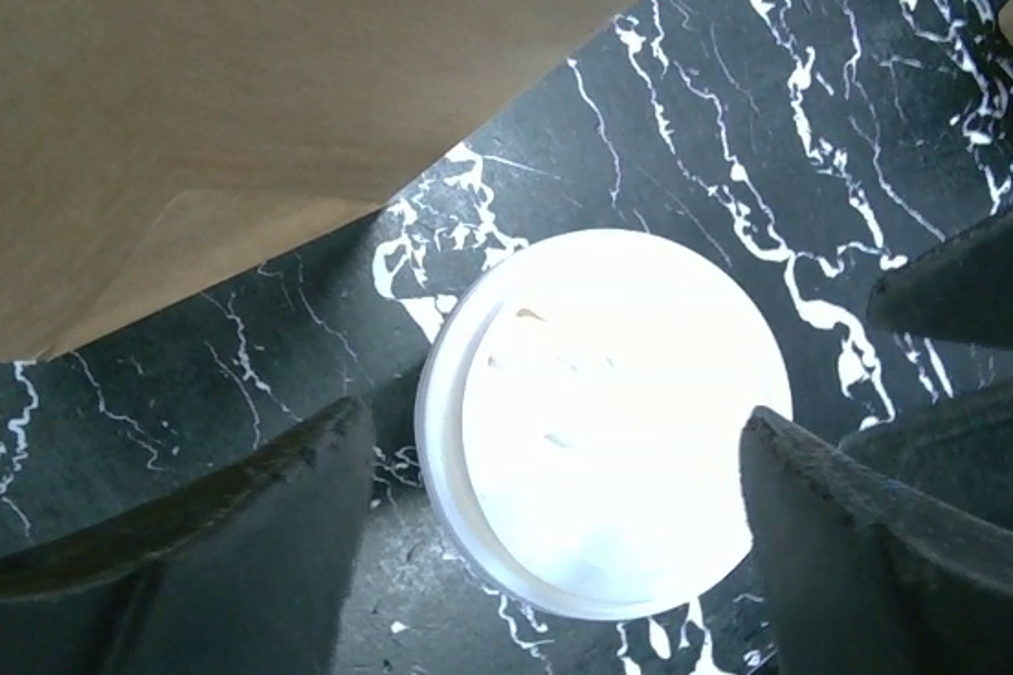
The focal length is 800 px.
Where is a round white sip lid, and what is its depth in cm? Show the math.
Position in the image: (604, 367)
Opposite edges: (543, 607), (652, 238)
Span in pixels = √((652 - 543)² + (607 - 238)²) = 385 px
Physical span ≈ 8.7 cm
Distance from the camera = focal length · physical span / span in pixels = 800 · 8.7 / 385 = 18.1 cm
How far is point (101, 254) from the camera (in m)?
0.184
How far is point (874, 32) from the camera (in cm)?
36.4
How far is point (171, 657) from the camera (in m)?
0.080
